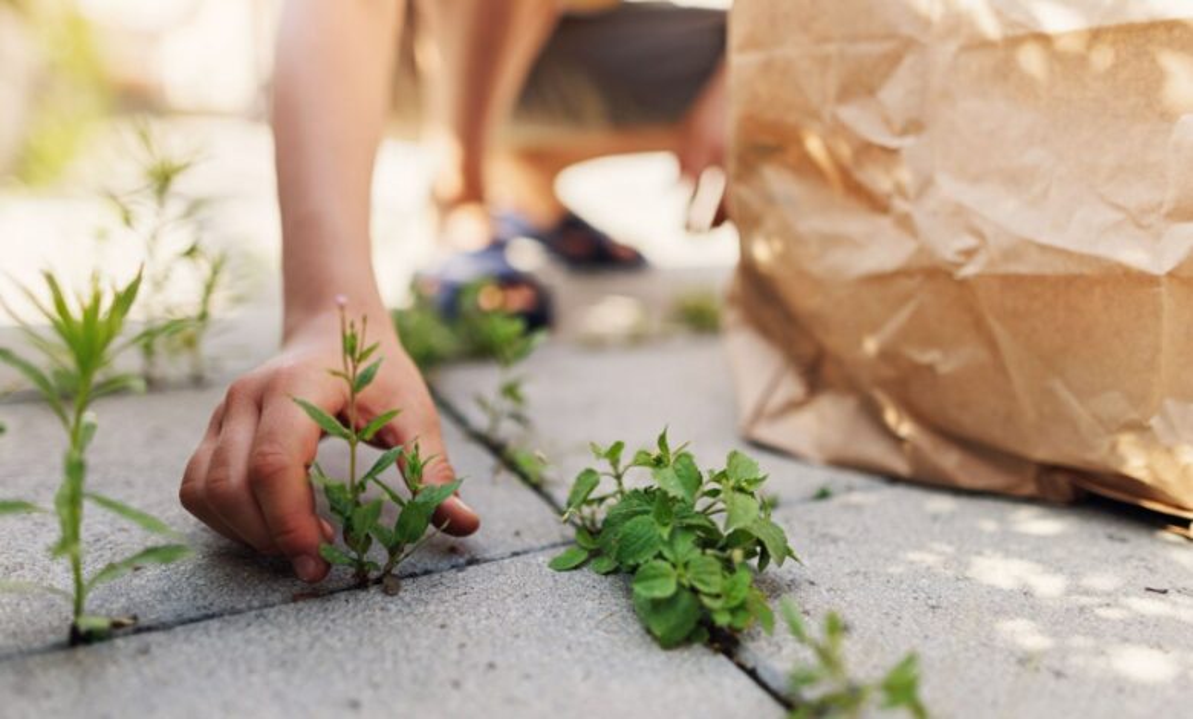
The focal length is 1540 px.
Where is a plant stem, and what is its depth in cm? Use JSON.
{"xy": [78, 494], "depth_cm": 55.4}
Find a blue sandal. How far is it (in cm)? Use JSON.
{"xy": [572, 242], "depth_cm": 137.7}
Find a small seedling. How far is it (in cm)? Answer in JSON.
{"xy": [355, 484], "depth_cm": 63.8}
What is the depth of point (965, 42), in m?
0.700
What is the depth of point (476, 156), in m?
1.175
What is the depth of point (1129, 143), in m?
0.664
